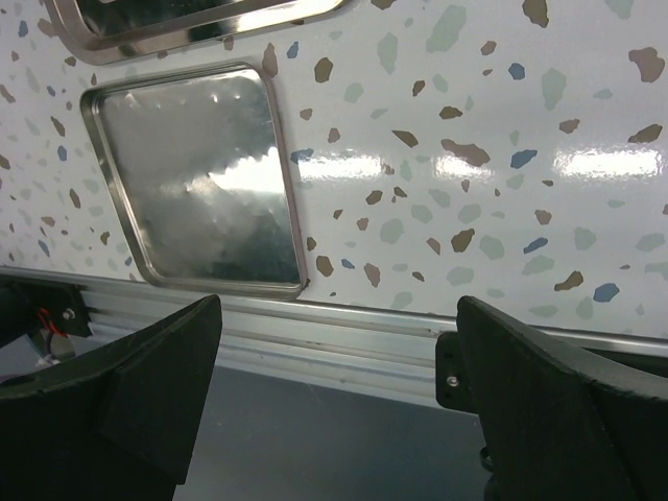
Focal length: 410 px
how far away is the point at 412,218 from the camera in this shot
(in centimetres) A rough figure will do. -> Roughly 29 centimetres.
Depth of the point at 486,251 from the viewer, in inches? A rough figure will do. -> Roughly 11 inches.
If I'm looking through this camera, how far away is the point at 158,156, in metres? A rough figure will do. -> Roughly 0.35 metres.
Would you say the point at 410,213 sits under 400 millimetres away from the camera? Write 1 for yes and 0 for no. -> 1
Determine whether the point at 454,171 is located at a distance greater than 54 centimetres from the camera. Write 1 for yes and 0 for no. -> 0
